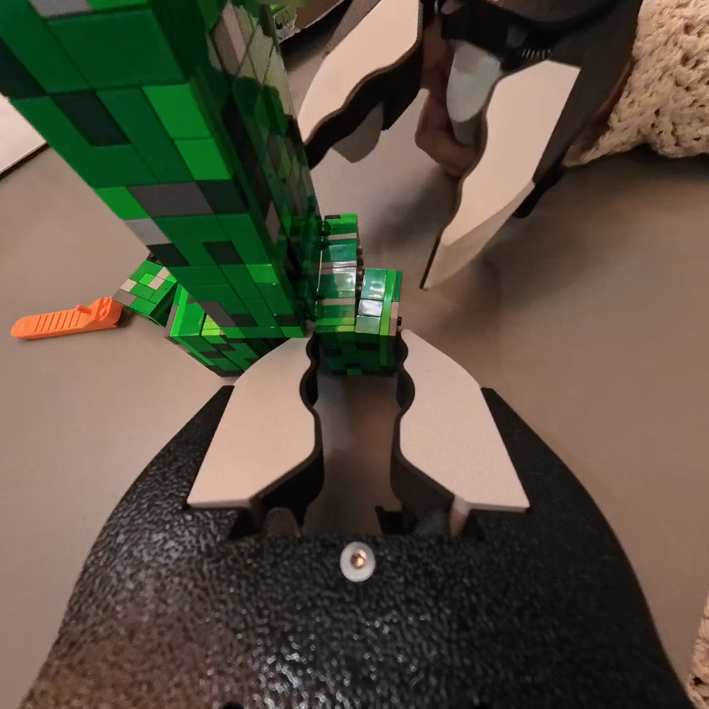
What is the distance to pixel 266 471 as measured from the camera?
68mm

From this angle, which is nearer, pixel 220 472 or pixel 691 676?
pixel 220 472

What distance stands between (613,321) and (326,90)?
184 mm

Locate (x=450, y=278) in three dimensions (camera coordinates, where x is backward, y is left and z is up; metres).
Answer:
(-0.181, -0.058, 0.046)

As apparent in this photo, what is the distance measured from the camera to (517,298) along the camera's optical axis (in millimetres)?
170

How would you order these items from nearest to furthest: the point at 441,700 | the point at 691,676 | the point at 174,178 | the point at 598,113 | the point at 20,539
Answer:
the point at 441,700
the point at 174,178
the point at 691,676
the point at 20,539
the point at 598,113

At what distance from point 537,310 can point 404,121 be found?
0.200 meters

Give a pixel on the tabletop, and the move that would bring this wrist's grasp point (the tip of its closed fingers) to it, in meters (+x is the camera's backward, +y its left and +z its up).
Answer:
(556, 383), offset (-0.005, -0.101, -0.024)

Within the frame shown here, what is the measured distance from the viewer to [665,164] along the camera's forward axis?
0.201 meters

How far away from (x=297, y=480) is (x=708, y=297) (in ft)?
0.753

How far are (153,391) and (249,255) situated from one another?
0.133m

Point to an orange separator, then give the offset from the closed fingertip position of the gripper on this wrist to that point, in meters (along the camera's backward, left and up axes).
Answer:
(63,320), offset (-0.044, 0.185, 0.012)

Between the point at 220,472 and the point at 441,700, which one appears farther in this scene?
the point at 220,472

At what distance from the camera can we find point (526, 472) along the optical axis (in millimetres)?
68

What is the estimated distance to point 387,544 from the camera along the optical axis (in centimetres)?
5.2

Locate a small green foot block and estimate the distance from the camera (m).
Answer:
(358,318), 0.121 m

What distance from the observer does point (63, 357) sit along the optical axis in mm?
184

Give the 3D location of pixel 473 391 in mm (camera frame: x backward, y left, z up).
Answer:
(-92, -37, -11)

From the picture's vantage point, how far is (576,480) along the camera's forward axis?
0.218 ft

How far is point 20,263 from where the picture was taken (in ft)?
0.730
